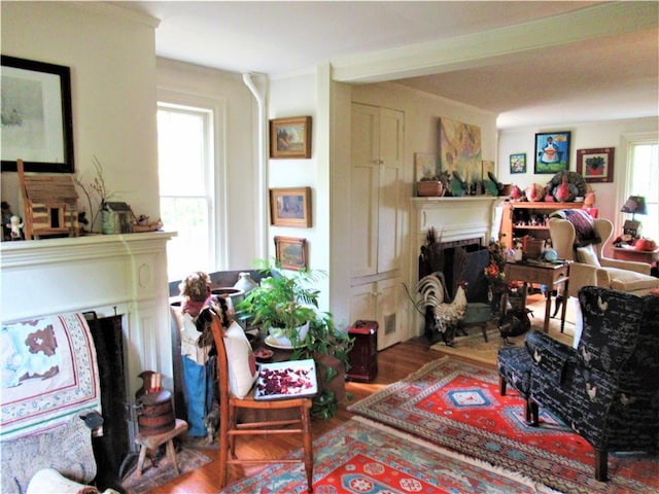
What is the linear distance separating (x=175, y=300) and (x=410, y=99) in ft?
9.18

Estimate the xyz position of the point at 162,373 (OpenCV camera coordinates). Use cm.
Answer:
(-98, 74, 279)

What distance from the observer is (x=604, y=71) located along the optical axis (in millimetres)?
3807

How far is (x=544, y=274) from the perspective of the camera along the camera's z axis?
454 centimetres

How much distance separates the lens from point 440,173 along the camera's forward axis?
486cm

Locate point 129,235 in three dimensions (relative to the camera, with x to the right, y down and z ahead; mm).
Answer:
(-1061, -63, 2514)

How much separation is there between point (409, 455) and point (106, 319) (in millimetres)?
1823

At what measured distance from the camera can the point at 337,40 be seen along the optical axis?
3.06 metres

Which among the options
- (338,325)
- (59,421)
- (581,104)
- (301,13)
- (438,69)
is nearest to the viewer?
(59,421)

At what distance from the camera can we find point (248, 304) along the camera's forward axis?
10.8 feet

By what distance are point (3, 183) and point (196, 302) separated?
3.85 feet

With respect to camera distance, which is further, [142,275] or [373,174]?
[373,174]

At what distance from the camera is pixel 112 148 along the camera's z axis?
2568 mm

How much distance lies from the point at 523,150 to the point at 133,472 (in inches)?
267

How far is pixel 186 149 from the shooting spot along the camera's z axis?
3705mm

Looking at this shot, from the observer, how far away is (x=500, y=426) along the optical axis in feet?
9.73

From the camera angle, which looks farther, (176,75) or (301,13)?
(176,75)

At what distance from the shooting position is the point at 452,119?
200 inches

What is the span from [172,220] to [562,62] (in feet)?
10.3

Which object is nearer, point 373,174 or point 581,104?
point 373,174

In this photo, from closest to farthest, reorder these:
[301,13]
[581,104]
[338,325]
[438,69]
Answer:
[301,13] < [438,69] < [338,325] < [581,104]

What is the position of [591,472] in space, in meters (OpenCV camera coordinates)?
(1.37, 1.18, 2.48)

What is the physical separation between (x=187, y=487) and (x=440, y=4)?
2.77 meters
